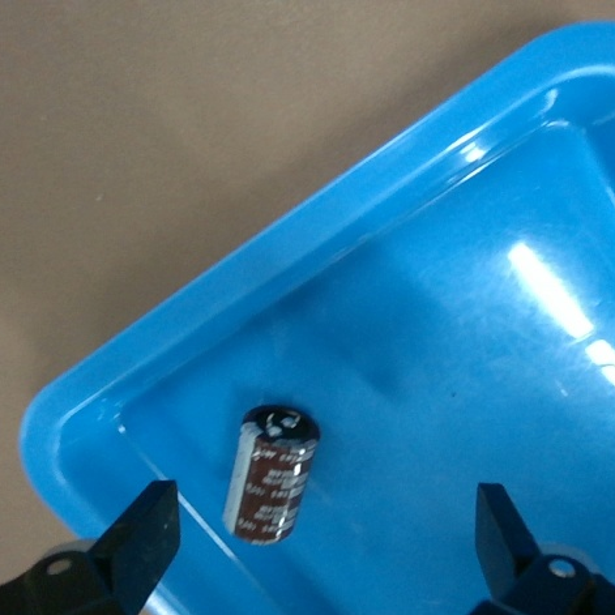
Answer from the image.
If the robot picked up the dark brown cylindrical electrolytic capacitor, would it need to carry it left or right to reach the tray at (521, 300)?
right
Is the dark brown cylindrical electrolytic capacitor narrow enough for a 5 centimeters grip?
yep
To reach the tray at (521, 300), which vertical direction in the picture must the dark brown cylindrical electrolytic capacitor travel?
up
